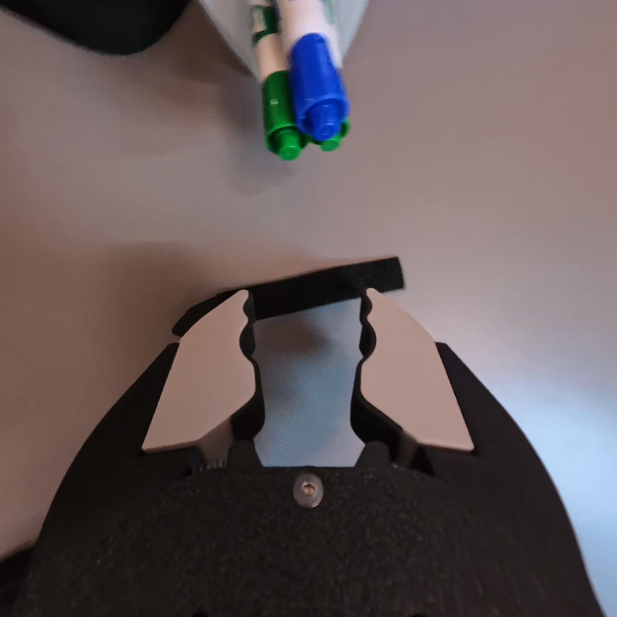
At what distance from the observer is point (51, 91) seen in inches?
6.70

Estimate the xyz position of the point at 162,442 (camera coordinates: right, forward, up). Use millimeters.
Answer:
(-34, 61, -32)

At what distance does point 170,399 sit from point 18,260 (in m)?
0.190

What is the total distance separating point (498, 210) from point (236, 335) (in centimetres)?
17.3

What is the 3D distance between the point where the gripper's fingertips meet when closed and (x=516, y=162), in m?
0.154

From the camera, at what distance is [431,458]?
0.058 m

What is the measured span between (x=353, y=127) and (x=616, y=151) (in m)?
0.161

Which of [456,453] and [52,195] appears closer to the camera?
[456,453]

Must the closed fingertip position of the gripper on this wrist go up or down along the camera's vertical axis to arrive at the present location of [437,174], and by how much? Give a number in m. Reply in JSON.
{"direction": "up", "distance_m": 0.076}

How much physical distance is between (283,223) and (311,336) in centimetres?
7.4

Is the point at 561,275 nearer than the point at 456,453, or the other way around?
the point at 456,453

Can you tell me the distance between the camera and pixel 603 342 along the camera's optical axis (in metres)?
0.158

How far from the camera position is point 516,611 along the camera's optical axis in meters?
0.037

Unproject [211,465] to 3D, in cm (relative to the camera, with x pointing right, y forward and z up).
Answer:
(-2.5, 6.6, -4.0)

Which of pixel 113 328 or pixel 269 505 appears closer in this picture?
pixel 269 505

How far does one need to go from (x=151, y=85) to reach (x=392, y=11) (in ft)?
0.528

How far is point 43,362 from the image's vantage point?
16.9 centimetres

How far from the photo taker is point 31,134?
170 mm

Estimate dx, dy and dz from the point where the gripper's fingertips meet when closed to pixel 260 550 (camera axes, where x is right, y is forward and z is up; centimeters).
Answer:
(-0.8, -10.2, -4.8)

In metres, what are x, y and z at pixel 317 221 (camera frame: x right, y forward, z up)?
(0.005, 0.165, 0.055)

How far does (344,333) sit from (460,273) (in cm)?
8.1

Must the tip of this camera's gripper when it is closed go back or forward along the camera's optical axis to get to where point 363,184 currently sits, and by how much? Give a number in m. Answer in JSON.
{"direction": "forward", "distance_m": 0.019}

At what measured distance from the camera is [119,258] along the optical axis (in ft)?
0.552

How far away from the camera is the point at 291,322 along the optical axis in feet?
0.541

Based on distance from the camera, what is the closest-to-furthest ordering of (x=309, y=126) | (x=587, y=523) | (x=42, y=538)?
(x=42, y=538)
(x=309, y=126)
(x=587, y=523)

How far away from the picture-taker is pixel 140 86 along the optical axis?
6.63 inches

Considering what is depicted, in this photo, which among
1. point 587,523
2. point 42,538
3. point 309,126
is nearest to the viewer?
point 42,538
